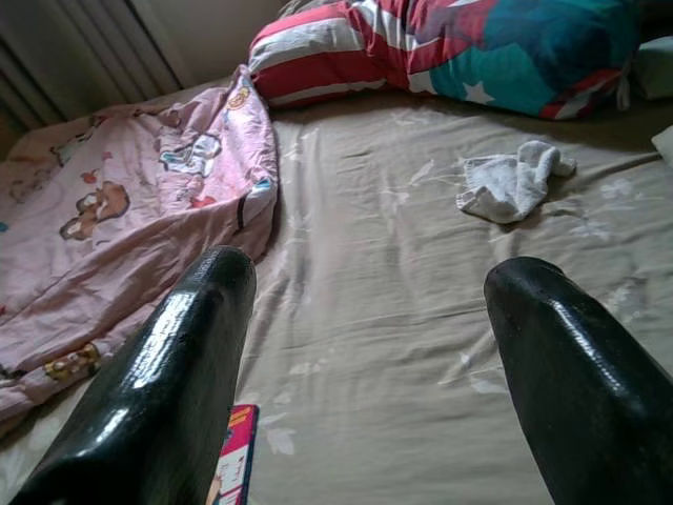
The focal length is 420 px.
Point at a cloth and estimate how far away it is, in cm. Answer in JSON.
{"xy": [506, 183], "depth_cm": 66.2}
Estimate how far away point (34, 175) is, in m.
1.158
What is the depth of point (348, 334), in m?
0.574
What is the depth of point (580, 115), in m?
0.712
